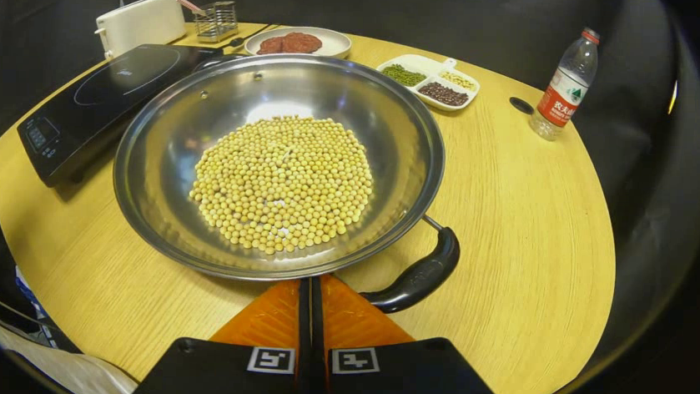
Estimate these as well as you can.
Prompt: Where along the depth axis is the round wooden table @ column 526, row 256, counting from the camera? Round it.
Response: 23 centimetres

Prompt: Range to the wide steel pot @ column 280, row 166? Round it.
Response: 24 centimetres

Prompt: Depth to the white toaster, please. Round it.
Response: 33 centimetres

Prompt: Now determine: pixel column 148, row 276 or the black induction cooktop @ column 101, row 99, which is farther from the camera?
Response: The black induction cooktop @ column 101, row 99

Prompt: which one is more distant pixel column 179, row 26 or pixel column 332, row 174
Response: Pixel column 179, row 26

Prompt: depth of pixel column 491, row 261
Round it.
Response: 22 centimetres

